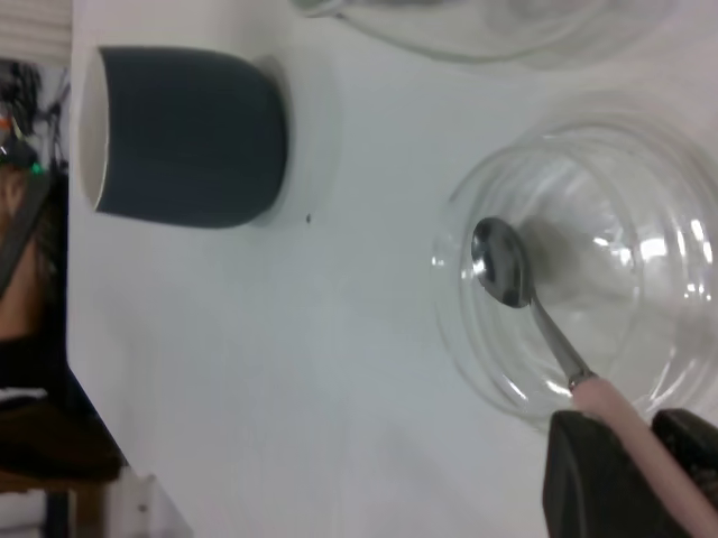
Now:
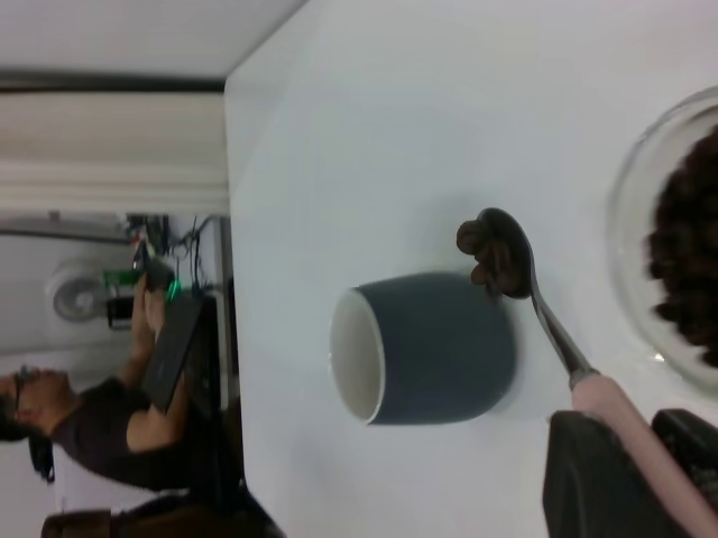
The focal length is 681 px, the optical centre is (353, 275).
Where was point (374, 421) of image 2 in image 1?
[102, 208]
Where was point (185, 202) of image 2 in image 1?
[19, 41]
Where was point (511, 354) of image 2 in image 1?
[276, 151]
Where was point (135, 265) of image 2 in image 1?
[3, 151]
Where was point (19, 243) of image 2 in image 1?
out of view
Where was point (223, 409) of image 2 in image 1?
hidden
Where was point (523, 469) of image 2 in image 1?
[281, 284]
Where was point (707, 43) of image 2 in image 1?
out of view
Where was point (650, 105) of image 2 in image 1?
out of view
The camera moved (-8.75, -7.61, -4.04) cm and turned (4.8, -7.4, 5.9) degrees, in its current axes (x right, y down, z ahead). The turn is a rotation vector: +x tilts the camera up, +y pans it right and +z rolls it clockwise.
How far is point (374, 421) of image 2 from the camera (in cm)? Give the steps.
In image 1: (102, 208)
Lens distortion: small
Corrected for the turn = (102, 208) rotated by (-4.8, 7.4, -5.9) degrees = (196, 287)
Shift in x = 196 − 374 = -178 px
Pixels from centre = 196 − 353 = -157 px
Depth = (focal length × move right − pixels from centre × move ahead) / shift = (681 × (-8.75) − (-157) × (-4.04)) / (-178) = (-5958.75 − 634.28) / (-178) = -6593.03 / (-178) = 37.0 cm
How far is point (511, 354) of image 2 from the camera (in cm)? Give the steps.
In image 1: (276, 151)
Lens distortion: small
Corrected for the turn = (276, 151) rotated by (-4.8, 7.4, -5.9) degrees = (355, 214)
Shift in x = 355 − 511 = -156 px
Pixels from centre = 355 − 353 = 2 px
Depth = (focal length × move right − pixels from centre × move ahead) / shift = (681 × (-8.75) − 2 × (-4.04)) / (-156) = (-5958.75 − (-8.08)) / (-156) = -5950.67 / (-156) = 38.1 cm
